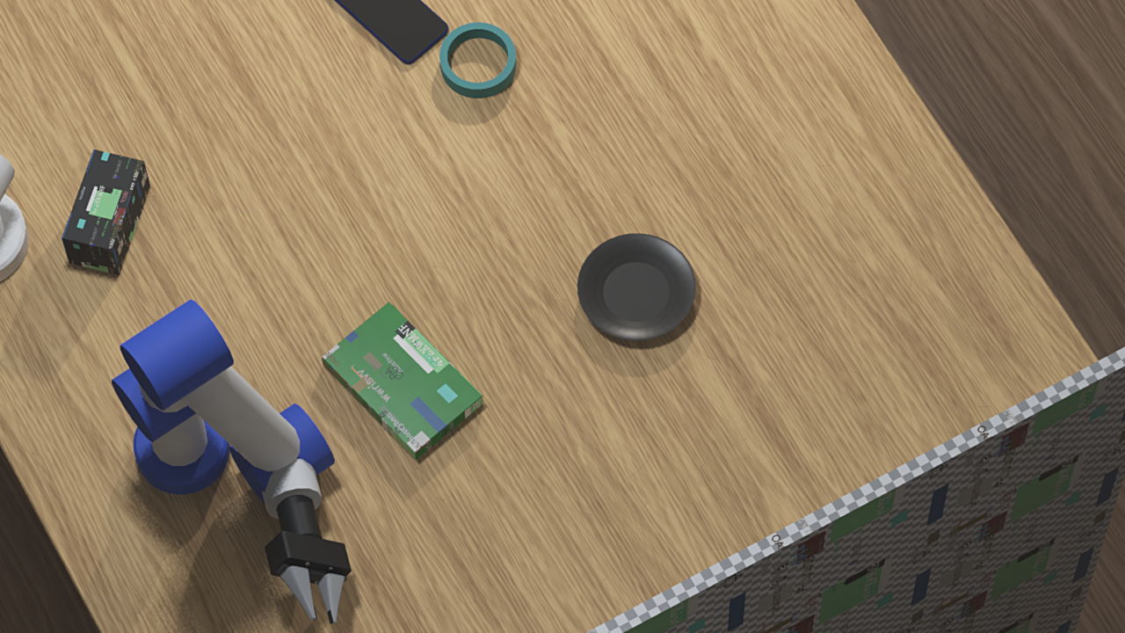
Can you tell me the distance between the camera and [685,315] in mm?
4510

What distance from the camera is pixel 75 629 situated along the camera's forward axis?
532.1 centimetres

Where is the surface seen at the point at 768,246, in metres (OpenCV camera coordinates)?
(0.251, -0.085, 4.569)

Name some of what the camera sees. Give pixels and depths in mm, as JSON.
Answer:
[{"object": "plate", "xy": [636, 287], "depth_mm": 4544}]

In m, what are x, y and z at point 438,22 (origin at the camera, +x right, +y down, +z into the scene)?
(-0.156, -0.368, 4.697)

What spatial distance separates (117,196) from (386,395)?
1.348 ft

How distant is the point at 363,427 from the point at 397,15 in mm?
559

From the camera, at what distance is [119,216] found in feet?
14.830

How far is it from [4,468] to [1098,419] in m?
1.769

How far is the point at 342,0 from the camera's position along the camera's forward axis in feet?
15.461

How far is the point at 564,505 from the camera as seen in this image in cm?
443.0

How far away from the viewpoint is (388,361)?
448.5cm

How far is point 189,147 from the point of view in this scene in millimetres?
4638

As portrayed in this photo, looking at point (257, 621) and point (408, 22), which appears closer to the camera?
point (257, 621)

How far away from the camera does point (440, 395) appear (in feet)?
14.652

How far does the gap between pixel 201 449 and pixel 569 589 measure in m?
0.464
